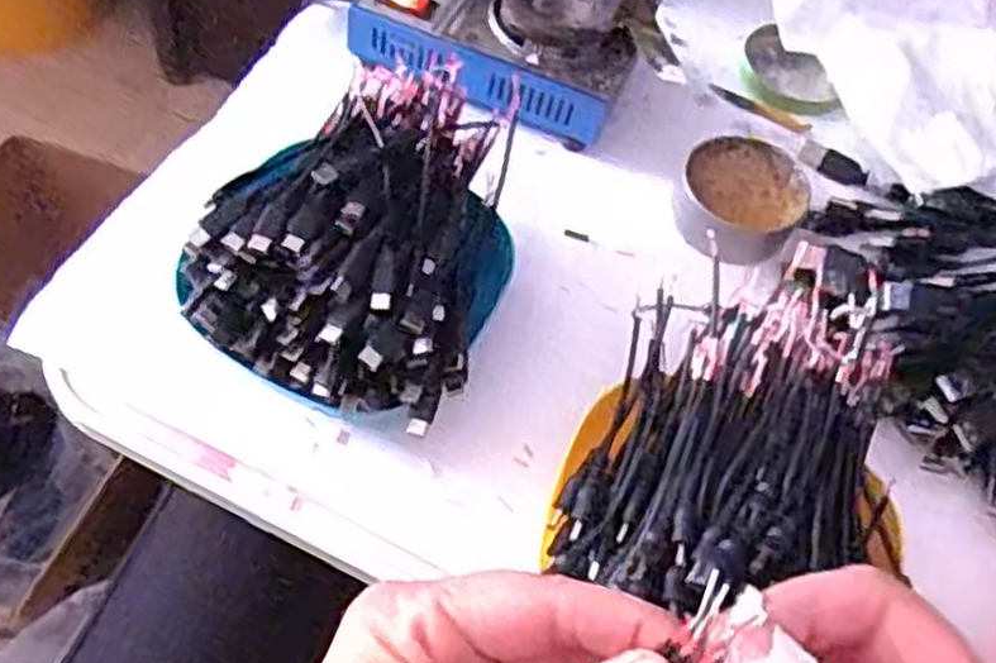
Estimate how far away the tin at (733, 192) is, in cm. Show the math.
Edge pixels: (673, 198), (811, 198)
Real size ~ 7.2 cm
Size in the image = 811 - 673 = 138 px
Focal length ~ 980 px
Depth = focal length * real size / size in the image = 980 * 7.2 / 138 = 51.1 cm
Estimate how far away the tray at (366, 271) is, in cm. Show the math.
Edge pixels: (451, 62), (317, 404)
Real size ~ 17.1 cm
Size in the image = sqrt((451 - 317)**2 + (404 - 62)**2) = 367 px
Depth = focal length * real size / size in the image = 980 * 17.1 / 367 = 45.7 cm
